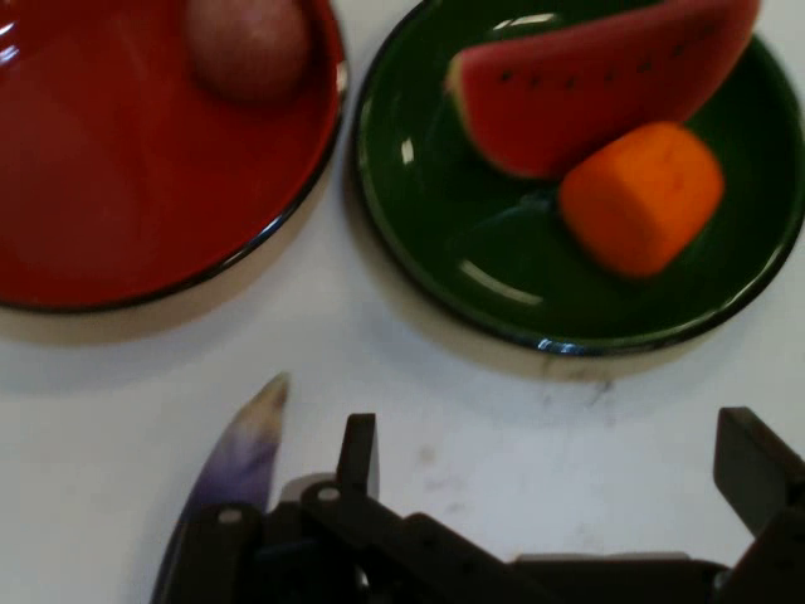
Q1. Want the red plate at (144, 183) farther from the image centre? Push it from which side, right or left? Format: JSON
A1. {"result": "right"}

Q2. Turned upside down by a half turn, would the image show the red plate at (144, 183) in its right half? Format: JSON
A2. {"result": "yes"}

